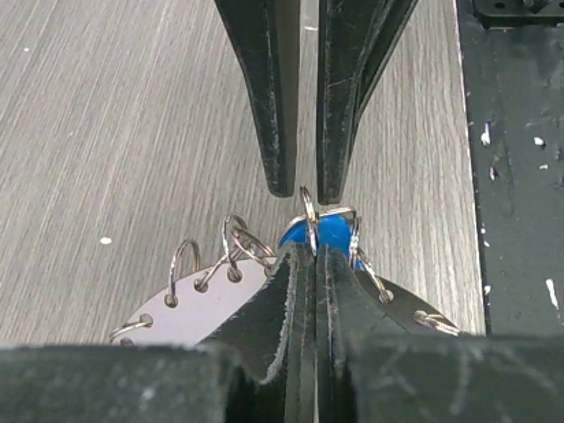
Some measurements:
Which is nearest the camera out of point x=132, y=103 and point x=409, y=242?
Point x=409, y=242

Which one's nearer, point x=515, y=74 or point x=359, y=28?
Point x=359, y=28

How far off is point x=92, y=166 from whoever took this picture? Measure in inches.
12.4 in

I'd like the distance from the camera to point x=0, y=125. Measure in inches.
13.4 in

